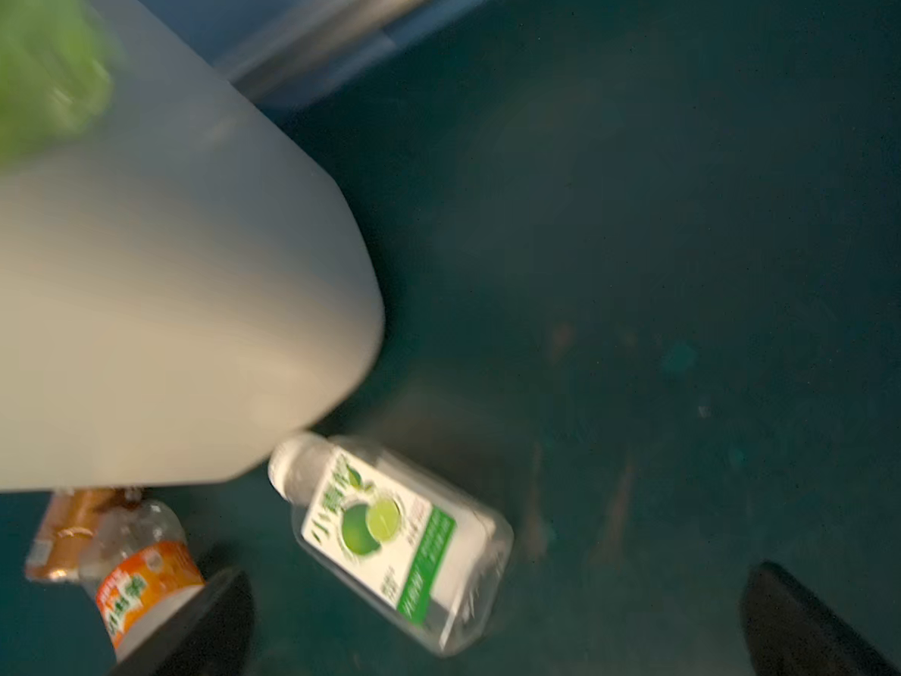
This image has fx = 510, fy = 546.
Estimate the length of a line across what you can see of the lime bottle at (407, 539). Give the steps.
Physical size: about 16.1 cm
Opposite edges: (279, 445), (493, 603)
Apparent size = sqrt((493 - 279)^2 + (603 - 445)^2) = 266 px
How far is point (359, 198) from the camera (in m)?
0.426
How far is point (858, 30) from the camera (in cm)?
29.1
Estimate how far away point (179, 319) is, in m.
0.231
